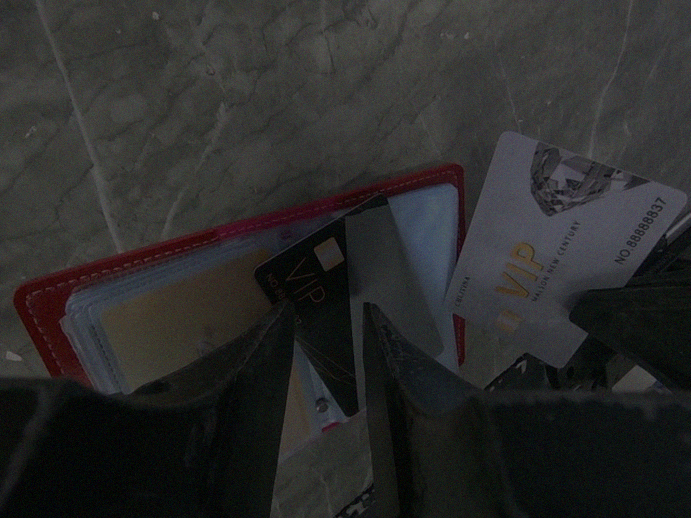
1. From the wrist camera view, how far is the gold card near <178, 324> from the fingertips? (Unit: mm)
Around 56 millimeters.
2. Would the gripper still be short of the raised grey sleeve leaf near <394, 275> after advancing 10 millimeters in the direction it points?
Yes.
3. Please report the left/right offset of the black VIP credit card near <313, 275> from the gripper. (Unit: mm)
Left 12 millimeters.
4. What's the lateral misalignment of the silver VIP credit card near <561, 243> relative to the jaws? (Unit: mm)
Right 71 millimeters.
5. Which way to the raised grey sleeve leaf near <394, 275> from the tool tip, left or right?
Right.
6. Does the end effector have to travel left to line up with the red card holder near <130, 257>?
Yes.
